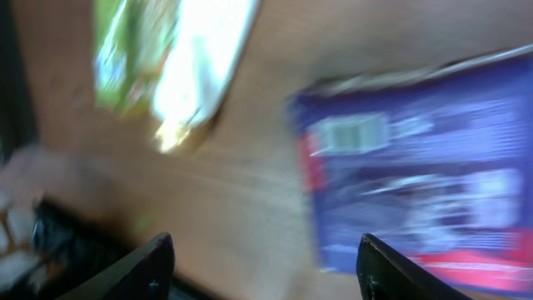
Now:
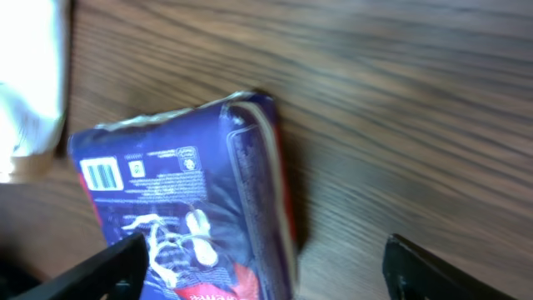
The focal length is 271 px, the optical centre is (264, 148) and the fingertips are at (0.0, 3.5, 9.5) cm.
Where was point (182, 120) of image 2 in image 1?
[476, 73]
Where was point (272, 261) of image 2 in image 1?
out of view
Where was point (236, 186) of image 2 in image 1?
out of view
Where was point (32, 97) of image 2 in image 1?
[215, 59]
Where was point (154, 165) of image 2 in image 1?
[438, 121]
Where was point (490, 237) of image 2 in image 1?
out of view
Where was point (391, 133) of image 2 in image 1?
out of view
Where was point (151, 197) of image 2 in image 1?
[428, 157]
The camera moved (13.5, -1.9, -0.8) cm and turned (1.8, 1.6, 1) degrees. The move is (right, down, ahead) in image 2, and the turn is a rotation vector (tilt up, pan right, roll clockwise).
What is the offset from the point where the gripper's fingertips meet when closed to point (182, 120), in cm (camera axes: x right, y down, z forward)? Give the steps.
In image 1: (476, 73)
Lens distortion: small
Without the rotation = (476, 73) rotated by (-1.8, -1.6, -1) degrees = (461, 80)
Parallax in x = 461 - 182 = 279 px
Pixels from centre = 461 - 264 = 197 px
Depth = (focal length × move right - pixels from centre × move ahead) / parallax = (271 × 13.5 - 197 × (-0.8)) / 279 = (3658.5 - (-157.6)) / 279 = 3816.1 / 279 = 13.7 cm
Right of the camera = (x - centre x) × depth / focal length = (182 - 264) × 13.7 / 271 = -4.1 cm
Down from the camera = (y - centre y) × depth / focal length = (120 - 148) × 13.7 / 271 = -1.4 cm
Offset = (right, down, depth) - fingertips = (-4.1, -1.4, 13.7) - (0.0, 3.5, 9.5) = (-4.1, -4.9, 4.2) cm
Between the fingers? no
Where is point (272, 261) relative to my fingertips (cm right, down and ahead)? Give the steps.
In image 1: out of view, so can't triangulate
Depth by eye ≈ 13.8 cm
Right of the camera = (x - centre x) × depth / focal length = (272 - 264) × 13.8 / 271 = 0.4 cm
Down from the camera = (y - centre y) × depth / focal length = (261 - 148) × 13.8 / 271 = 5.8 cm
Offset = (right, down, depth) - fingertips = (0.4, 5.8, 13.8) - (0.0, 3.5, 9.5) = (0.4, 2.3, 4.3) cm
Between the fingers? no
